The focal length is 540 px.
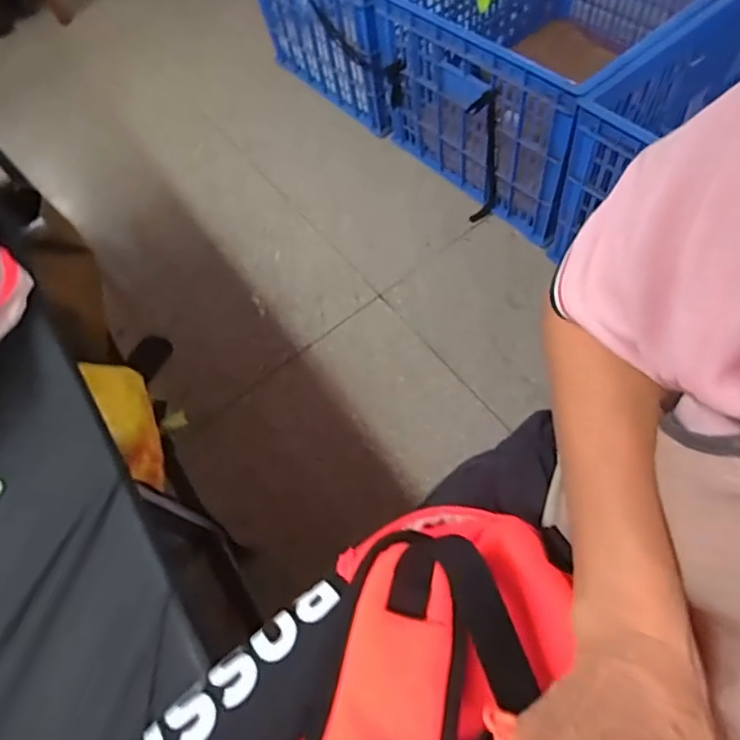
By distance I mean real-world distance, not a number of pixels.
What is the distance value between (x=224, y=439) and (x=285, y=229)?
24.28 inches

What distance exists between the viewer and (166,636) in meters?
0.389

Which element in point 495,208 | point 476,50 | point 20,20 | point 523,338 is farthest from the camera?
point 20,20

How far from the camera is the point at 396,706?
334 millimetres

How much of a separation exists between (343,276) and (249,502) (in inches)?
23.12

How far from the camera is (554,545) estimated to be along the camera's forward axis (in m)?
0.383

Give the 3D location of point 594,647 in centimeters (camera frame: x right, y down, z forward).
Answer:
(10.5, 12.4, 28.0)

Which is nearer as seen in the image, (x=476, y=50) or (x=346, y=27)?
(x=476, y=50)

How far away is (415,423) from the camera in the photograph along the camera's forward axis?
1205 millimetres

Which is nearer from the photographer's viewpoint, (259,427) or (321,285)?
(259,427)

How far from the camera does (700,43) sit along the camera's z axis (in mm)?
1047

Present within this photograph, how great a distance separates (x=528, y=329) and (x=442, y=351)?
0.696ft

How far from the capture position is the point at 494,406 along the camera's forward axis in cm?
119.9

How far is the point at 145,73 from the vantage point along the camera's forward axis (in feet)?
6.455

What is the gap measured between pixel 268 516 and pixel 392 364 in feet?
1.321

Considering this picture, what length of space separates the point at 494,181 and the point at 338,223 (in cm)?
44.3

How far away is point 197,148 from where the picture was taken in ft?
5.422

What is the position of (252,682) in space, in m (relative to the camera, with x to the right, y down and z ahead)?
(-0.067, 0.172, 0.353)

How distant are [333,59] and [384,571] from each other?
154.4 cm

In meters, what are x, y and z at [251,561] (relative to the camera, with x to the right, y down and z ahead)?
(-0.212, 0.329, 1.068)

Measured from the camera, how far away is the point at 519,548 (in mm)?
380

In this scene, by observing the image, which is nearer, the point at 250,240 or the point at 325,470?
the point at 325,470

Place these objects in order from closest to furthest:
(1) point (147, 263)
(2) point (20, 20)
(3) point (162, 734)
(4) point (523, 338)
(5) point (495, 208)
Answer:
(3) point (162, 734) < (4) point (523, 338) < (5) point (495, 208) < (1) point (147, 263) < (2) point (20, 20)
